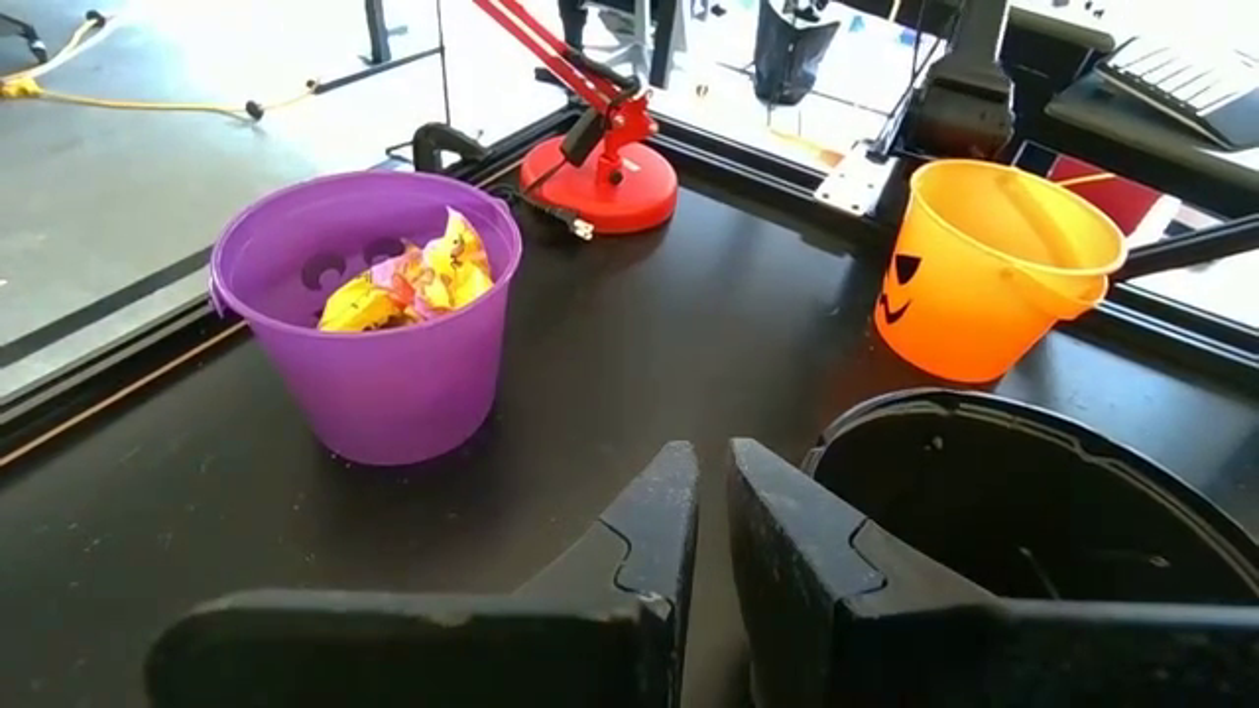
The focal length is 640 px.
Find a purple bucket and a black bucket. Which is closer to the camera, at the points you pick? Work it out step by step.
Purple bucket: pixel (390, 386), depth ≈ 30.8 cm
Black bucket: pixel (1019, 498), depth ≈ 27.7 cm
Depths: 27.7 < 30.8
Closer: black bucket
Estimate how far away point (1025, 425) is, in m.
0.262
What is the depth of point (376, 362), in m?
0.291
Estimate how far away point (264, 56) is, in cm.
270.6
